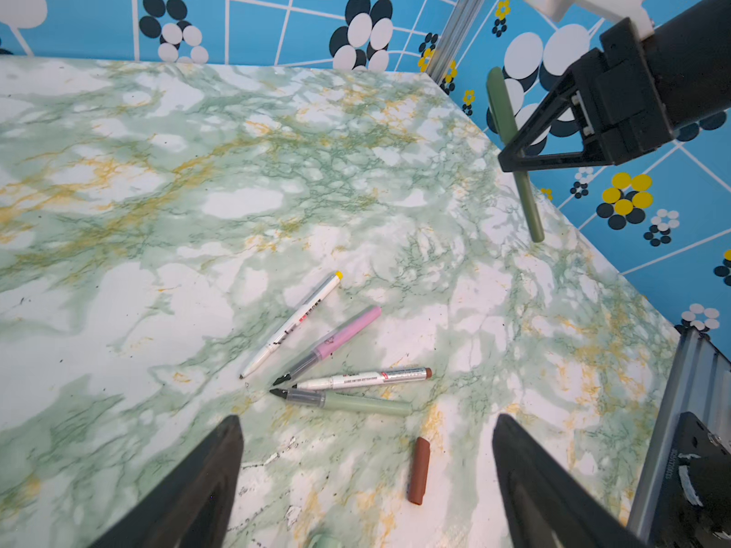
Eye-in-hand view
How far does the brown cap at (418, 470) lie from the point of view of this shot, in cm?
25.3 centimeters
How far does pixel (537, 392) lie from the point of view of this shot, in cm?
34.7 centimeters
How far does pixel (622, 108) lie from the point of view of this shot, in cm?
17.0 centimeters
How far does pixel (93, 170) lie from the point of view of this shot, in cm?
28.3 centimeters
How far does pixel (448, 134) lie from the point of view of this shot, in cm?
59.1 centimeters
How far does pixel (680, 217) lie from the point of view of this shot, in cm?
51.3 centimeters
